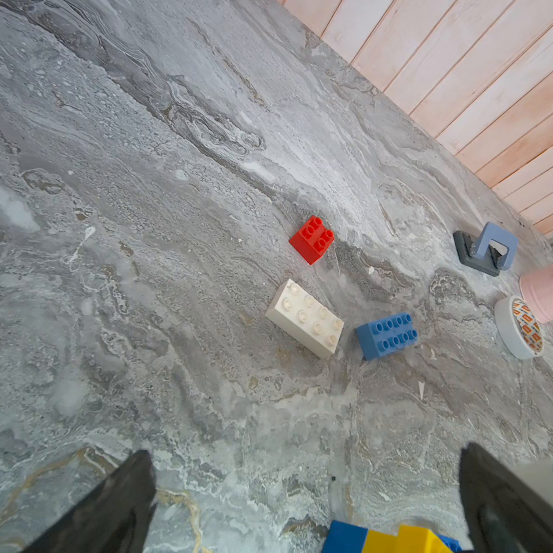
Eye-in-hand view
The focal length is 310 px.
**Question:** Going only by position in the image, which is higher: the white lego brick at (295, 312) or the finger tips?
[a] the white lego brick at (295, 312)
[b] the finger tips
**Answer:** [a] the white lego brick at (295, 312)

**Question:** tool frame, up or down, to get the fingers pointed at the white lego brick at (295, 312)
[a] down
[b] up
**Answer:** [a] down

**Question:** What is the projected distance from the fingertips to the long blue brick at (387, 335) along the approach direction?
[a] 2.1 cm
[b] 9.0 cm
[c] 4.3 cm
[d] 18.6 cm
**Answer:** [d] 18.6 cm

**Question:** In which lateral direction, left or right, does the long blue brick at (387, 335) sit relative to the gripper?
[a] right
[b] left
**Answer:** [a] right

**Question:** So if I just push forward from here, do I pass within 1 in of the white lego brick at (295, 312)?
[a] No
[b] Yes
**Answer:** [a] No

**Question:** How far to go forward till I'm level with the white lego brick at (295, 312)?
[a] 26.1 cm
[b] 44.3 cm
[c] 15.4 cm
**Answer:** [c] 15.4 cm

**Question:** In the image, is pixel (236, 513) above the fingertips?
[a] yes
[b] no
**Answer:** [b] no

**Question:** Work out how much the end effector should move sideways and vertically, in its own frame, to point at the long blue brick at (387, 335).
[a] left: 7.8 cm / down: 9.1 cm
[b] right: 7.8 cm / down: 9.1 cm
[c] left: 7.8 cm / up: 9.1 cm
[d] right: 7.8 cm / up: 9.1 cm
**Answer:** [b] right: 7.8 cm / down: 9.1 cm

